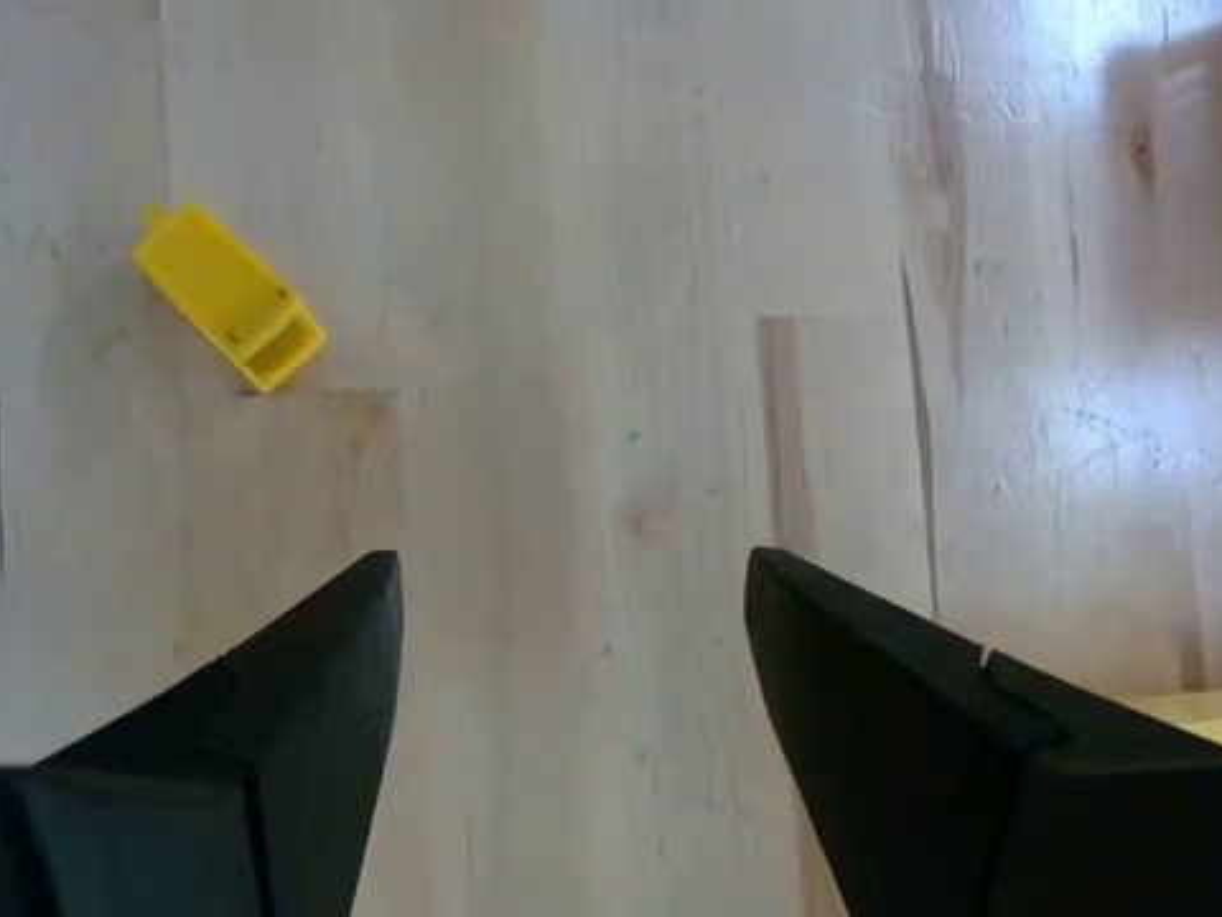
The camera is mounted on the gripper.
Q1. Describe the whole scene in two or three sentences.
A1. A pale wooden surface with visible grain, knots and a long dark crack fills the view, with bright reflections on the right. A small yellow plastic object lies toward the upper left, and part of something pale yellow shows at the lower right edge. Two dark gripper jaws reach in from the bottom, open and holding nothing.

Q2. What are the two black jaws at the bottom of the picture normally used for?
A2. Gripping and picking up objects

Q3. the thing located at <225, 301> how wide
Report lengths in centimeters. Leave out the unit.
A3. 1.8

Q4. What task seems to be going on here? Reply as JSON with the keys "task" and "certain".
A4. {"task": "possibly moving the gripper to pick up a small object from the wooden surface", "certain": false}

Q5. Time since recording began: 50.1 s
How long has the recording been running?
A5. 50.1 seconds

